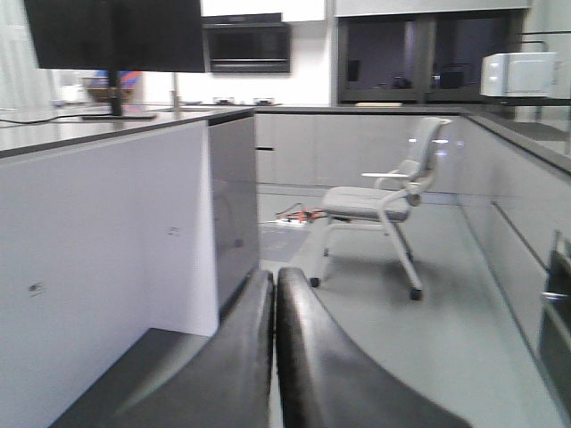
depth of point x=389, y=205 (m) = 2.20
more distant: point x=298, y=209 or point x=450, y=242 = point x=298, y=209
depth to point x=219, y=196 (m) = 1.80
lens-to-point x=129, y=186 distance (m) = 1.72
